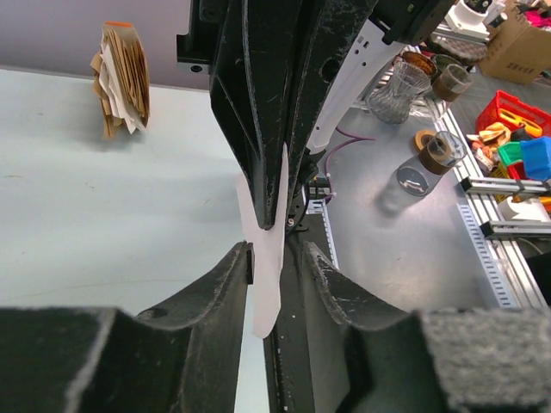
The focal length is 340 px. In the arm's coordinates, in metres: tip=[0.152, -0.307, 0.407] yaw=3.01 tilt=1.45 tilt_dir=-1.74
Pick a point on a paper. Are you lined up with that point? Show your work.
Paper: at (269, 243)
Going straight down, the gripper lands at: (257, 279)
Gap right in the image ≈ 0.003 m
Gap up in the image ≈ 0.016 m
Image right, in the arm's axes = (cos(yaw), sin(yaw)) = (cos(3.01), sin(3.01)) = (-0.991, 0.131)
Image up, in the arm's axes = (-sin(yaw), cos(yaw)) = (-0.131, -0.991)
Move = gap right × image right + gap up × image up = 0.003 × (-0.991, 0.131) + 0.016 × (-0.131, -0.991) = (-0.005, -0.015) m
Goal = tip + move = (0.152, -0.307) + (-0.005, -0.015) = (0.147, -0.322) m
Length of the move = √((-0.005)² + (-0.015)²) = 0.016 m
Lined up (within 0.02 m)? 0.016 < 0.02, so yes
